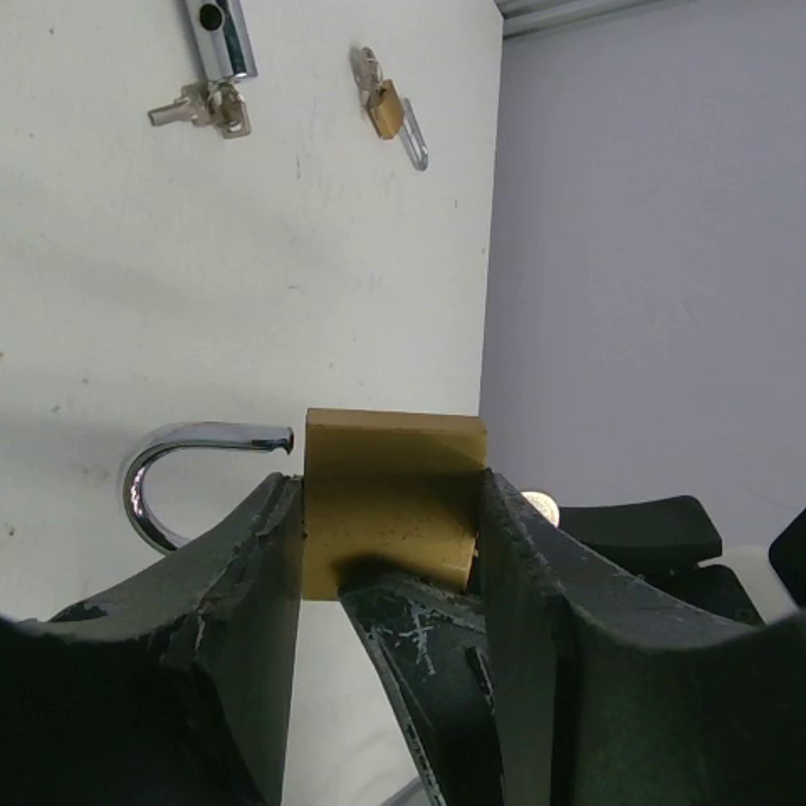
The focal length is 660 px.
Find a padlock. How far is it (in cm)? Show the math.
Position in the image: (383, 104)
Edge pixels: (376, 89), (397, 131)
Apparent span = sqrt((397 - 376)**2 + (131 - 89)**2) = 47 px
Actual span ~ 3.0 cm
Depth = focal length * actual span / apparent span = 660 * 3.0 / 47 = 42.1 cm
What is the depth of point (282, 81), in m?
0.362
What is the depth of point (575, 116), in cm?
65.0
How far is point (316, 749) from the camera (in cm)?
40.4
